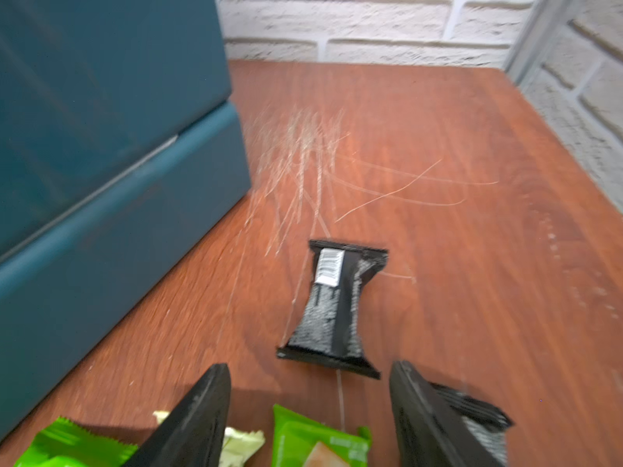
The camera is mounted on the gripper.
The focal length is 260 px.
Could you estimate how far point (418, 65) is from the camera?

Roughly 35.6cm from the viewpoint.

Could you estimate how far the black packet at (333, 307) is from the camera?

Roughly 13.6cm from the viewpoint.

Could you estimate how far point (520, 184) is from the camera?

Roughly 22.6cm from the viewpoint.

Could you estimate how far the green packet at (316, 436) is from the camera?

Roughly 11.5cm from the viewpoint.

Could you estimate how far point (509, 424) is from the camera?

Roughly 12.2cm from the viewpoint.

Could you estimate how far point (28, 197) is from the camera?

Roughly 9.1cm from the viewpoint.

